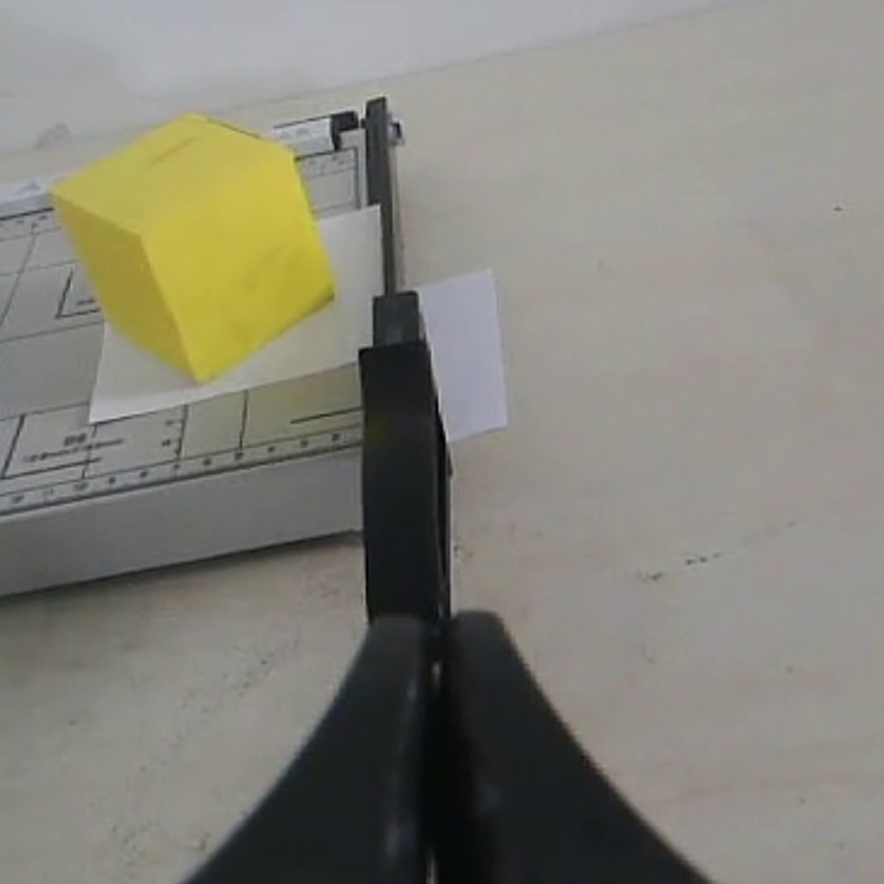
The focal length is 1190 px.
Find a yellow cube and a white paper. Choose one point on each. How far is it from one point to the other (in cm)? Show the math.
Yellow cube: at (190, 224), depth ≈ 37.1 cm
White paper: at (136, 383), depth ≈ 40.2 cm
Gap across the image ≈ 5.5 cm
Depth gap = 40.2 − 37.1 = 3.1 cm
Total distance = √(gap across the image² + depth gap²) = √(5.5² + 3.1²) = 6.3 cm
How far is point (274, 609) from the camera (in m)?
0.361
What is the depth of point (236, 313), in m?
0.392
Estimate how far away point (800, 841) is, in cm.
27.4
